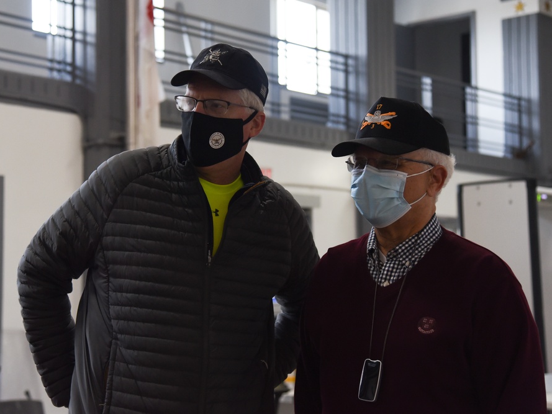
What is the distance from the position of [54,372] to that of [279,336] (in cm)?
63

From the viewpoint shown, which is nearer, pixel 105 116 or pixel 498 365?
pixel 498 365

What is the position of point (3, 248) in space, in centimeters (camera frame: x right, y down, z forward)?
(-212, 32, 579)

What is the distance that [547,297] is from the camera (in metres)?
5.48

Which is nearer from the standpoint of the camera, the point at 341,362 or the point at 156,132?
the point at 341,362

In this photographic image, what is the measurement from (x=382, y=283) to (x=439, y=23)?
1176cm

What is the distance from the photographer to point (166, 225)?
71.9 inches

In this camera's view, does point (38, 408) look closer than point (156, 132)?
Yes

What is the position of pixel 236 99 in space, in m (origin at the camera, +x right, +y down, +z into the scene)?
(-0.10, -0.28, 1.92)

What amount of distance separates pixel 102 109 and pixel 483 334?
5.30 m

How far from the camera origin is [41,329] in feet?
6.30

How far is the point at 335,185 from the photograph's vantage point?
8.58m

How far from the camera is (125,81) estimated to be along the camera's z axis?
6.57 meters

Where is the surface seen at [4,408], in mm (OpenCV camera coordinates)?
(-1541, 1140, 4212)

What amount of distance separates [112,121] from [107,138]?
0.19 metres

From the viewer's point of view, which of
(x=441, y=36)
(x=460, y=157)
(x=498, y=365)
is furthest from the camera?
(x=441, y=36)

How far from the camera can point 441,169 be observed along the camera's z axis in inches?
70.9

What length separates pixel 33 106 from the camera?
608 cm

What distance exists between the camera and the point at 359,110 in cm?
893

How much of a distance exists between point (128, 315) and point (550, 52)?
438 inches

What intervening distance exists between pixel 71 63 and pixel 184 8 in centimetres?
471

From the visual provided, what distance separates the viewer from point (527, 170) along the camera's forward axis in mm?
11456

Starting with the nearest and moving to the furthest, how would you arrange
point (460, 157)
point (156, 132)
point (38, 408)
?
point (38, 408) → point (156, 132) → point (460, 157)
